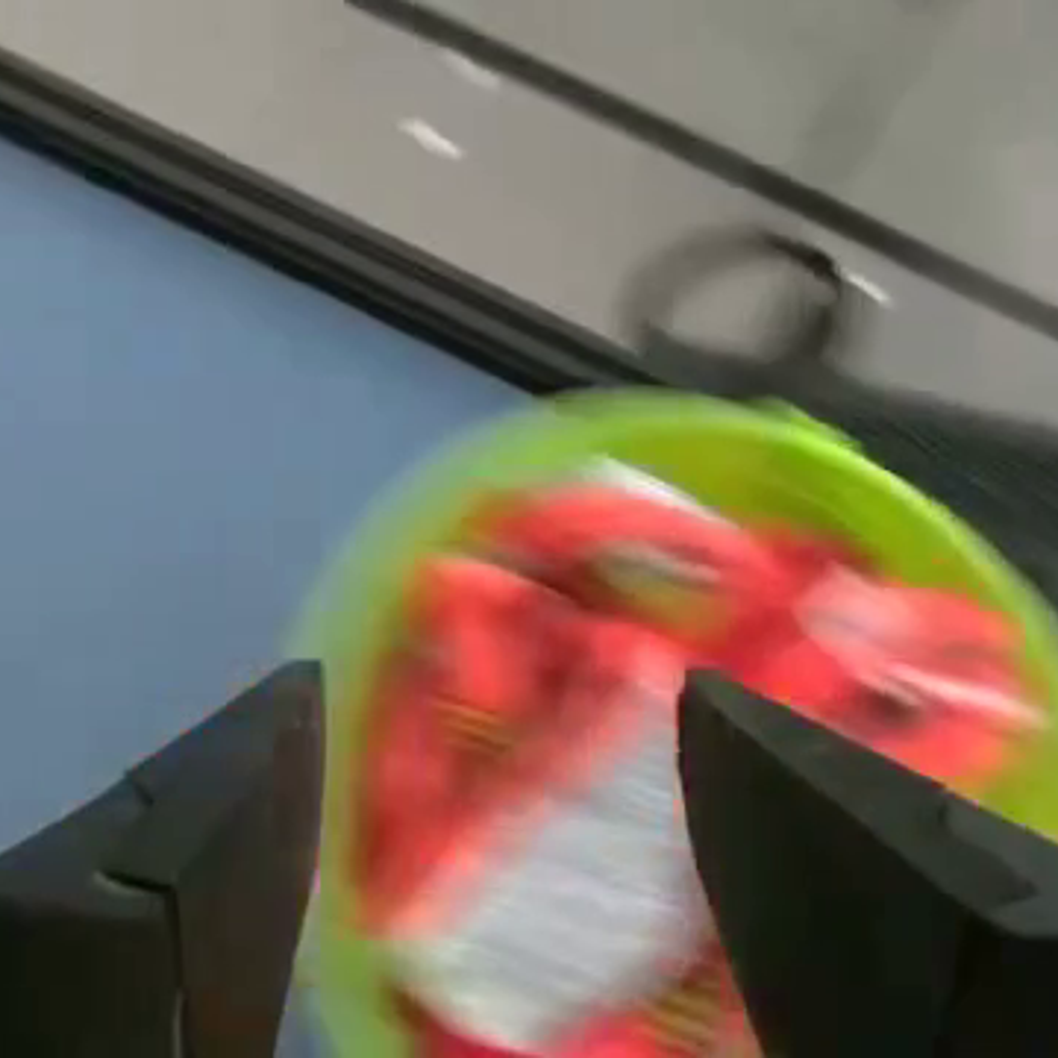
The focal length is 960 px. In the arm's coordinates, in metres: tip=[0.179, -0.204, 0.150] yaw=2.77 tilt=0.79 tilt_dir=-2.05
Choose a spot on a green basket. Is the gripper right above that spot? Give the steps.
Green basket: pixel (360, 630)
Going straight down, the gripper lands at: (453, 771)
Offset right in the image ≈ -0.015 m
Offset up in the image ≈ 0.023 m
Image right, in the arm's axes = (cos(yaw), sin(yaw)) = (cos(2.77), sin(2.77)) = (-0.932, 0.363)
Image up, in the arm's axes = (-sin(yaw), cos(yaw)) = (-0.363, -0.932)
Move = offset right × image right + offset up × image up = -0.015 × (-0.932, 0.363) + 0.023 × (-0.363, -0.932) = (0.006, -0.027) m
Goal = tip + move = (0.179, -0.204) + (0.006, -0.027) = (0.185, -0.231) m
Distance to move = √(0.006² + (-0.027)²) = 0.028 m
Lined up (within 0.02 m)? 0.028 ≥ 0.02, so no
